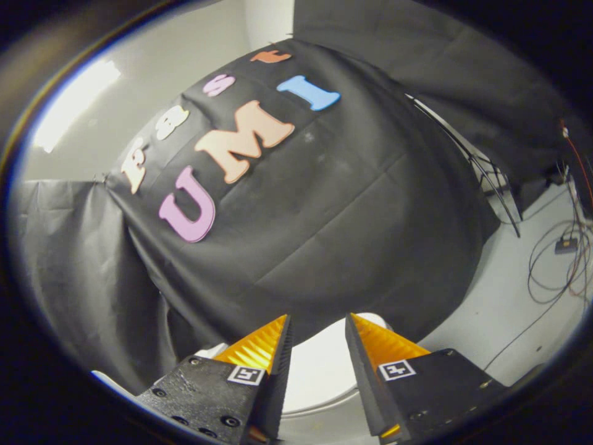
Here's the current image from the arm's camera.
Q1. Please compute the straight-line distance between the spot at (453, 235) and the spot at (227, 311).
(A) 37.0 inches
(B) 68.4 inches
(C) 126.5 inches
(D) 233.8 inches
A1. A

Q2. How far into the scene is the spot at (453, 235), counting from the camera?
(A) 22.1 inches
(B) 44.5 inches
A2. A

Q3. Give the depth of the spot at (289, 171) relative to the camera.
(A) 12.6 inches
(B) 27.6 inches
(C) 5.8 inches
A3. B

Q4. Say which is nearer to the lens: the spot at (312, 167) or the spot at (197, 193).
(A) the spot at (312, 167)
(B) the spot at (197, 193)
A4. A

Q5. please estimate depth for the spot at (183, 241)
(A) 31.2 inches
(B) 45.3 inches
A5. A

Q6. Estimate the real-world distance between the spot at (312, 167) and the spot at (183, 241).
(A) 165.2 inches
(B) 89.1 inches
(C) 25.9 inches
(D) 48.0 inches
A6. C

Q7. I need the actual distance from the spot at (289, 171) to the spot at (388, 139), not the on-screen one.
(A) 15.4 inches
(B) 30.3 inches
A7. A

Q8. Depth to the spot at (227, 311), please.
(A) 40.0 inches
(B) 27.3 inches
(C) 58.7 inches
A8. B

